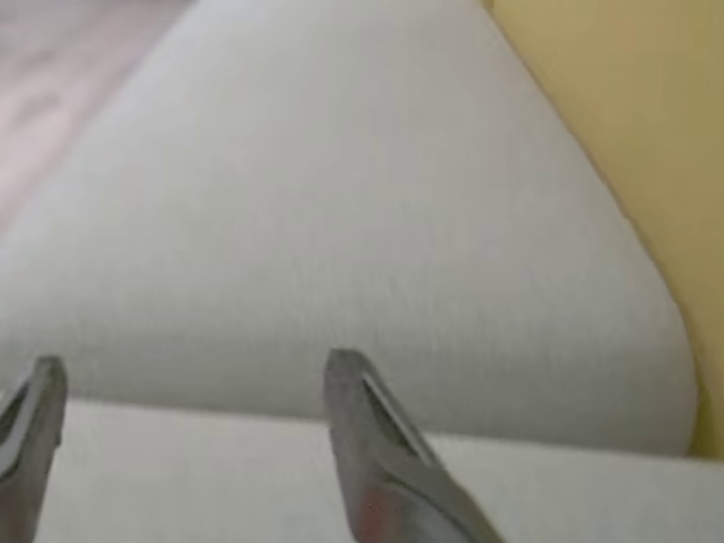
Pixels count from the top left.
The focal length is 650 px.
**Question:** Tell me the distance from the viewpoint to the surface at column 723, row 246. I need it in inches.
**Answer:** 20.7

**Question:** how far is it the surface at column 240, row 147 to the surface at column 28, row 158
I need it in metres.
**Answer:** 1.073

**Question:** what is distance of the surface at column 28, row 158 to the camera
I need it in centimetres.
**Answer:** 144.9

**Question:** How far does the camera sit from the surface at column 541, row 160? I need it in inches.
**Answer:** 25.9

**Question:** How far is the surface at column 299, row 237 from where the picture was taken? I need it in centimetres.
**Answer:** 51.1

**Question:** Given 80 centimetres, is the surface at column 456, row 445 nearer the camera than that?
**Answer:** Yes.

